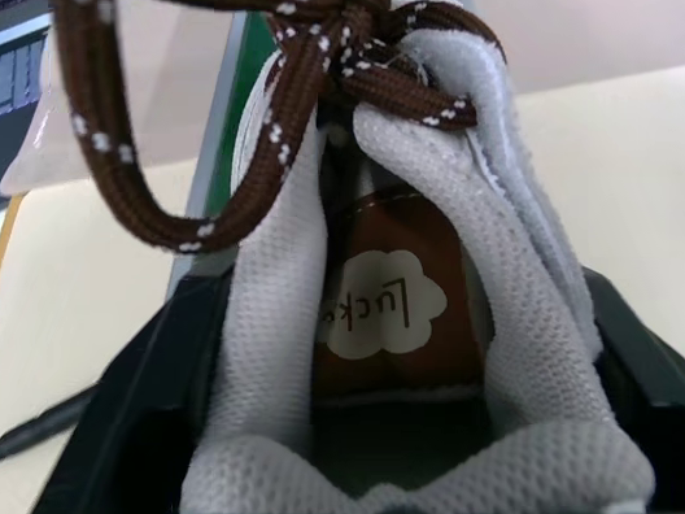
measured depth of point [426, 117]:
7 cm
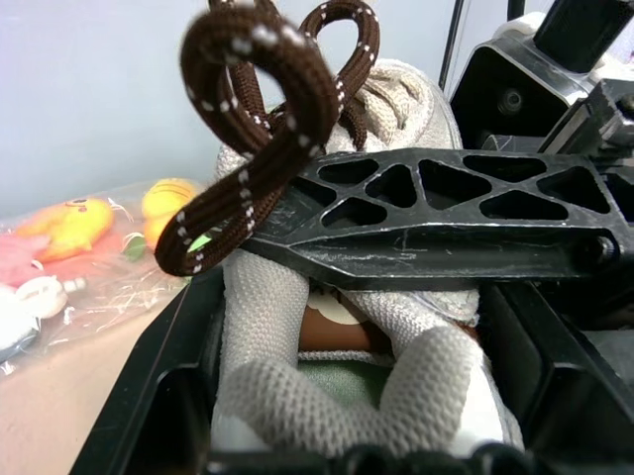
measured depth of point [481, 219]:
7 cm
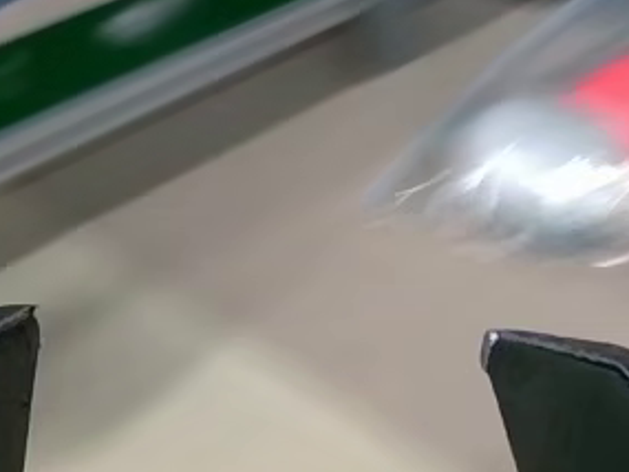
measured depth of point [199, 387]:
36 cm
